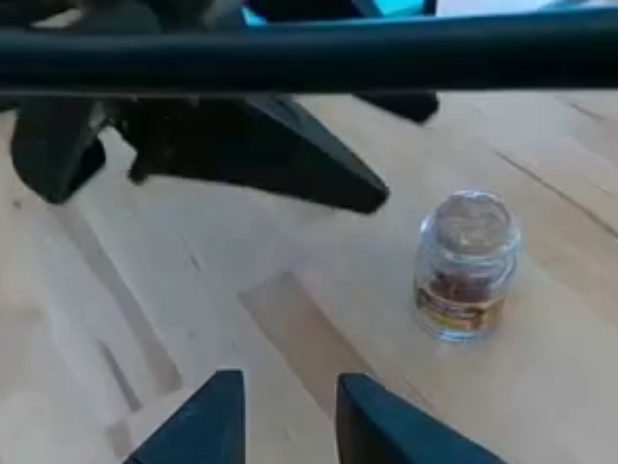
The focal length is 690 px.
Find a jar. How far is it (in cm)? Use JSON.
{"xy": [473, 236], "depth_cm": 27.6}
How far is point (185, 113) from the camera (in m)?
0.205
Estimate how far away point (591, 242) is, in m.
0.342
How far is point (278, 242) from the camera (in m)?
0.368
